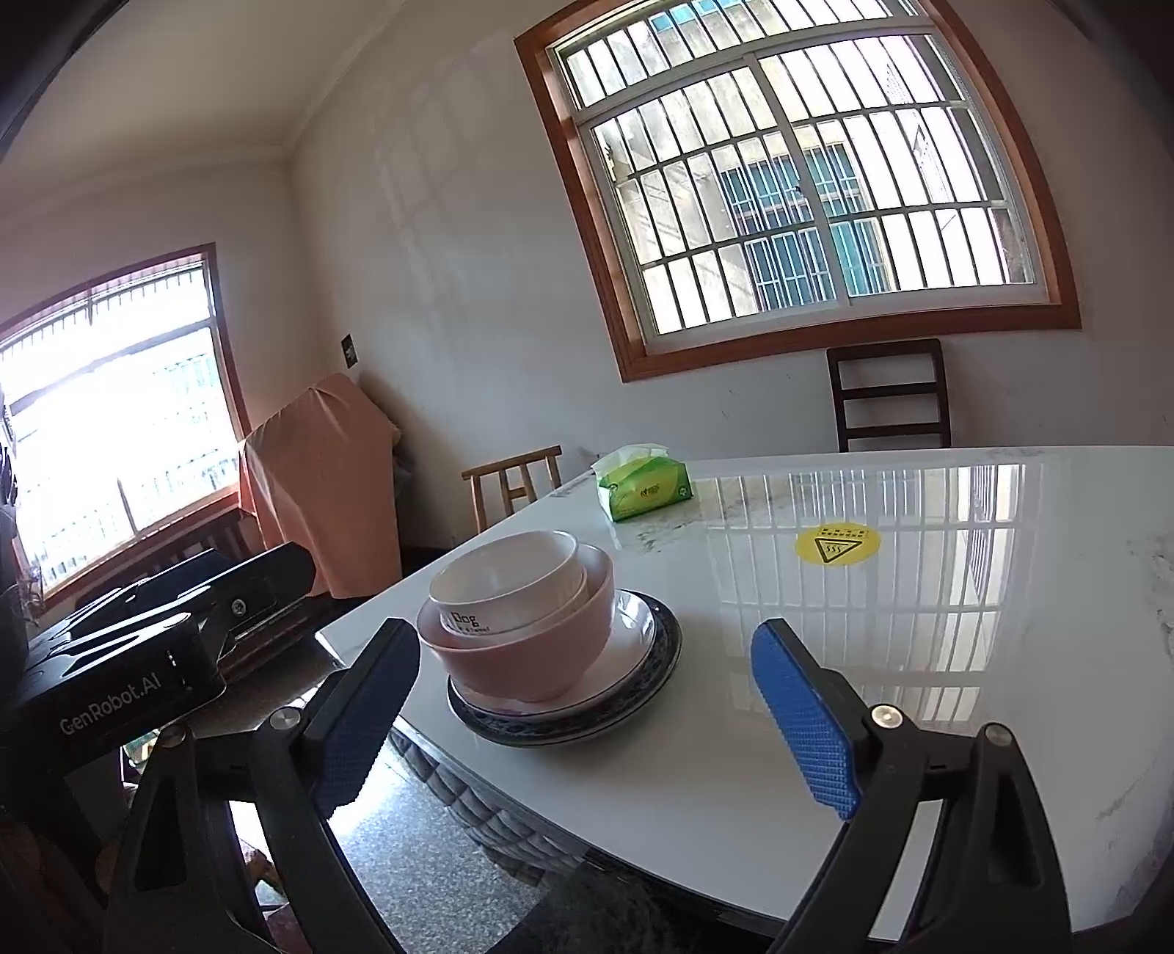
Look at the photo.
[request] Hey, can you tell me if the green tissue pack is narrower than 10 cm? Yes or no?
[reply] No
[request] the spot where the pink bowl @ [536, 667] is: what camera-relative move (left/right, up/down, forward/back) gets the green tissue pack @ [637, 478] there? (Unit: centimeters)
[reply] 10.8 cm to the left; 13.0 cm down; 41.2 cm back
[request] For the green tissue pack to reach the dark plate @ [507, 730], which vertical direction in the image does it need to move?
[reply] Down
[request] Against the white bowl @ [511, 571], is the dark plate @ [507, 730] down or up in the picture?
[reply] Down
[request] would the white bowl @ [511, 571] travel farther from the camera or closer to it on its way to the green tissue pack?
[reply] Farther
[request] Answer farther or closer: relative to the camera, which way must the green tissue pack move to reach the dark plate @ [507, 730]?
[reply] Closer
